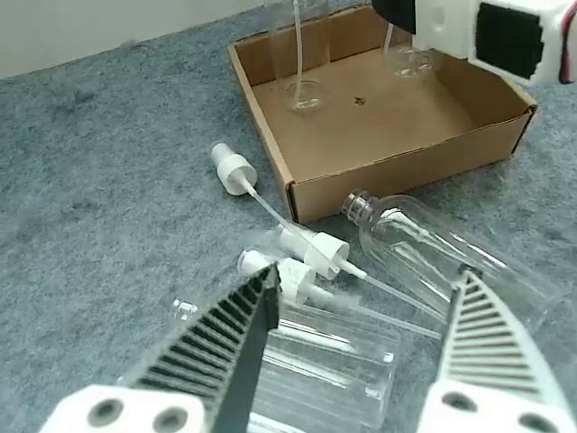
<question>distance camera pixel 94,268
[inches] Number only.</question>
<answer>10.2</answer>
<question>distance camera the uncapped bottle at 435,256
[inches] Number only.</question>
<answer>9.2</answer>
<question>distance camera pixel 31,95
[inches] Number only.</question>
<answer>14.8</answer>
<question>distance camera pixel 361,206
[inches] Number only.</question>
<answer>9.1</answer>
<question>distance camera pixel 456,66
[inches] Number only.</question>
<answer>11.5</answer>
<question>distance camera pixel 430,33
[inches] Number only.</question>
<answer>8.2</answer>
